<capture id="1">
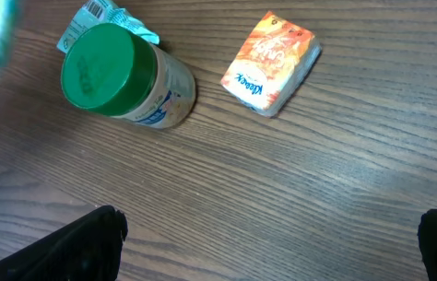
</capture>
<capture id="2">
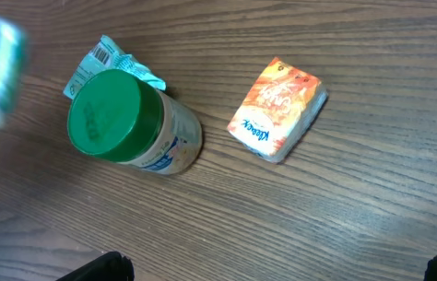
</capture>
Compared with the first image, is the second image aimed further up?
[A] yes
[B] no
A
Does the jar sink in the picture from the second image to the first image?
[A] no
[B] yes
A
